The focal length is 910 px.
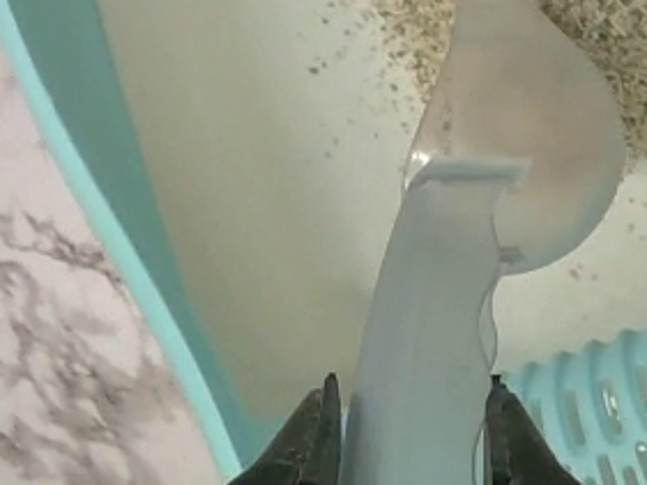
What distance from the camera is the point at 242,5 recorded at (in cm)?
48.5

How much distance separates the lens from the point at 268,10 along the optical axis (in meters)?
0.482

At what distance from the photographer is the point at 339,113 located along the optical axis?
461mm

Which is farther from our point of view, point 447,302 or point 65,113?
point 65,113

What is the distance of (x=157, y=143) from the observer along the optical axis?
1.337ft

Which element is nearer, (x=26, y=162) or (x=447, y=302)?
(x=447, y=302)

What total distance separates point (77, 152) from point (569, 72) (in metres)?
0.213

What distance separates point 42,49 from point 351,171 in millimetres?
156

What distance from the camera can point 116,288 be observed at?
582 mm

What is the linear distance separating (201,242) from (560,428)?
0.180 meters

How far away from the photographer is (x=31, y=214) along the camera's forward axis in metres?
0.633

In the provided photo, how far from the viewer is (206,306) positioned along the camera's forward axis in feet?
1.225

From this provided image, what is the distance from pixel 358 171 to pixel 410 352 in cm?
31.8

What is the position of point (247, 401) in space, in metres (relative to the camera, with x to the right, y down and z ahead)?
(-0.029, 0.063, 0.364)

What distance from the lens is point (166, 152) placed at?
0.410m

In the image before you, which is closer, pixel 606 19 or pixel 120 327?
pixel 606 19

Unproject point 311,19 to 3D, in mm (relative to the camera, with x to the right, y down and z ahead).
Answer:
(-4, -113, 470)

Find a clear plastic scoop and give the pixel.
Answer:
(438, 449)
